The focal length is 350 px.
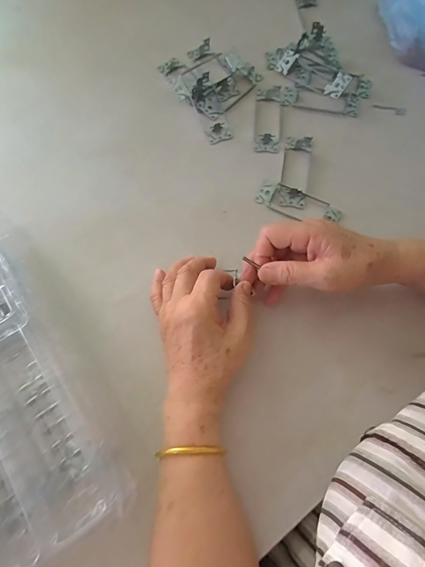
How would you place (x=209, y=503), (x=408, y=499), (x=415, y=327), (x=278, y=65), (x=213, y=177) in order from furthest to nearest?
(x=278, y=65) > (x=213, y=177) > (x=415, y=327) > (x=209, y=503) > (x=408, y=499)

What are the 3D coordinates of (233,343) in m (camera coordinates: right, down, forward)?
(0.019, 0.056, 0.329)

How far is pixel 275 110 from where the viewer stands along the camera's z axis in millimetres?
489

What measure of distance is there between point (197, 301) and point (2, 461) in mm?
208

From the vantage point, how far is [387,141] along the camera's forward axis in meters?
0.503

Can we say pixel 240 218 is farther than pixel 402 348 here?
Yes

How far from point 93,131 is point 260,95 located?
24.2cm

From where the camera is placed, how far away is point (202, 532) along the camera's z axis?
0.938 feet

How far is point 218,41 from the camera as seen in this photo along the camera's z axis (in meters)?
0.498

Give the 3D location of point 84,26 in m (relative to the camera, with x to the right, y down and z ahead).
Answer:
(-0.206, -0.413, 0.557)

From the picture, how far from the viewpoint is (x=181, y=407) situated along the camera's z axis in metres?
0.317

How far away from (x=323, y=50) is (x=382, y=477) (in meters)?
0.552

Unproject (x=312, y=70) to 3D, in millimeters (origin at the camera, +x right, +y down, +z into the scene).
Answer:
(142, -303, 496)

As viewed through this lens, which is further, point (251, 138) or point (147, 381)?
point (251, 138)

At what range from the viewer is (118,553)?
34.3cm

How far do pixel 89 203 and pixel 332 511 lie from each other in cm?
41.6

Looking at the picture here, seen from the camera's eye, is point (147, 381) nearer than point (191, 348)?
No

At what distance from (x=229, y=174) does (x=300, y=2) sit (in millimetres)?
337

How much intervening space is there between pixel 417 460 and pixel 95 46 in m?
0.666

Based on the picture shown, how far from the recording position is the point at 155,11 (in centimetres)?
55.1

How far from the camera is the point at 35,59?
528 mm

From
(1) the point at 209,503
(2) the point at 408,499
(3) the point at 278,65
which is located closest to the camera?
(2) the point at 408,499

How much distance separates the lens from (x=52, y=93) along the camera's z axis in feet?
1.664
